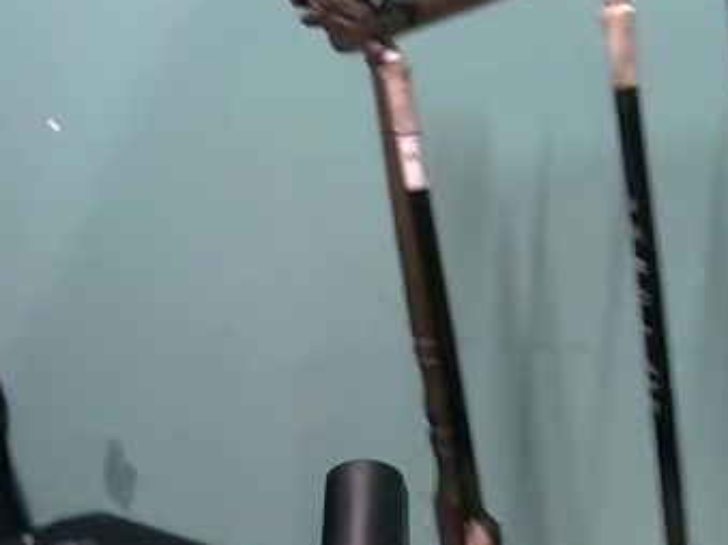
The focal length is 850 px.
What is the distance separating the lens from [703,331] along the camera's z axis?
1.338 feet

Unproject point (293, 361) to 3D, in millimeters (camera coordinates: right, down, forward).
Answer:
(-50, 63, 588)

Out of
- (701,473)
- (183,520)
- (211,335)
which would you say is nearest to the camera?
(701,473)

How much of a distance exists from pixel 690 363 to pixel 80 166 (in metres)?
0.501

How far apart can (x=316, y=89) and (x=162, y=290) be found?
232 millimetres

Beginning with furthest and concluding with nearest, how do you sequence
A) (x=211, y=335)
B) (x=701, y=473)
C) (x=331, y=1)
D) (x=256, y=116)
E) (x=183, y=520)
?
(x=183, y=520) → (x=211, y=335) → (x=256, y=116) → (x=701, y=473) → (x=331, y=1)

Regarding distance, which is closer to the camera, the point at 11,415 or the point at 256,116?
the point at 256,116

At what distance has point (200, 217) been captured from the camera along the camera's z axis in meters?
0.620

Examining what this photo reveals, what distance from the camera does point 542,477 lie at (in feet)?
1.614

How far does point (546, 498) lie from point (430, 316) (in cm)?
18.9

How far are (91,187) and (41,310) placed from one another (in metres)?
0.173

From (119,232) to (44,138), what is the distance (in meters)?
0.115

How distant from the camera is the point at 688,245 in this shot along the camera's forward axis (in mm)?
406

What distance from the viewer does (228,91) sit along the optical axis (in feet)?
1.873

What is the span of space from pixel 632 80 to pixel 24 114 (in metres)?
0.595

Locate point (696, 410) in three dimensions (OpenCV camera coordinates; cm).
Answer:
(16.4, 6.9, 41.9)

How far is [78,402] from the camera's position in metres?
0.803

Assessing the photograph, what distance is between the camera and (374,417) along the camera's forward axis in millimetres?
547

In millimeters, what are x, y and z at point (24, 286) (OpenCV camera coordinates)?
(-331, 14, 810)

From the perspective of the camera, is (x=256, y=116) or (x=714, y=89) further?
(x=256, y=116)

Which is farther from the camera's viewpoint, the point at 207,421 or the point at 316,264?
the point at 207,421

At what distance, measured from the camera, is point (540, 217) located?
460mm

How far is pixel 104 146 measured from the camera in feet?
2.203
